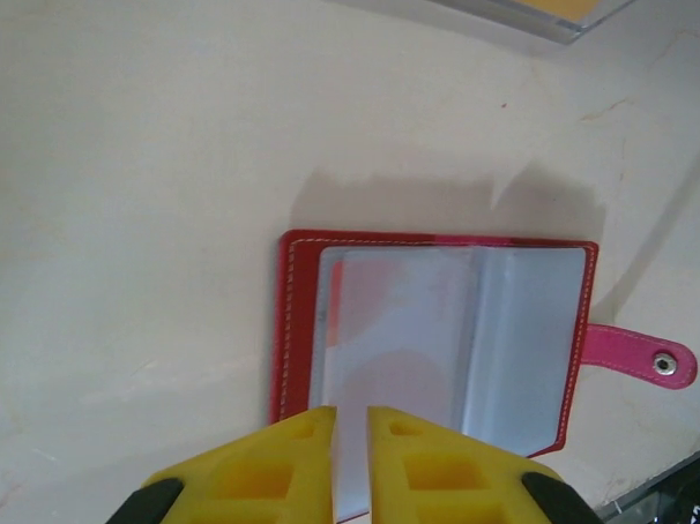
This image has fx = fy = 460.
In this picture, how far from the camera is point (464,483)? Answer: It's 0.071 metres away.
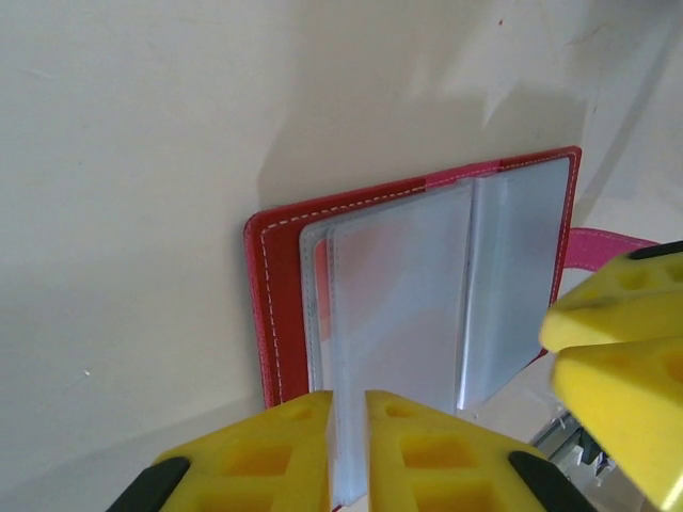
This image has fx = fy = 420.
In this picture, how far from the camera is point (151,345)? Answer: It's 0.087 metres away.
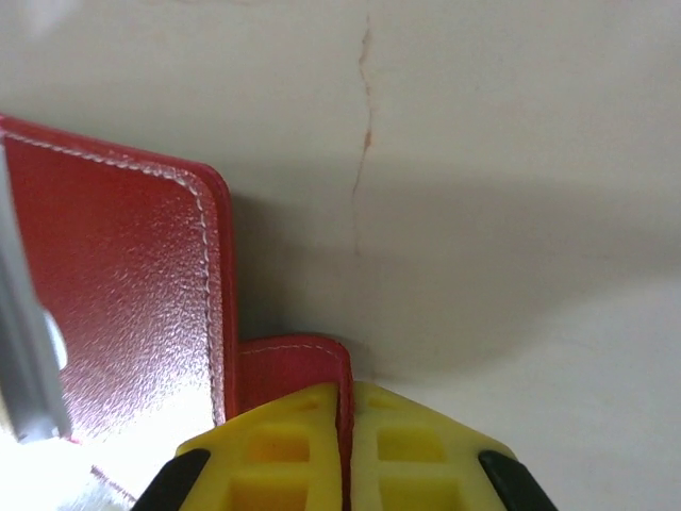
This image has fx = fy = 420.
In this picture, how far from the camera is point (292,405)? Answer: It's 0.079 metres away.
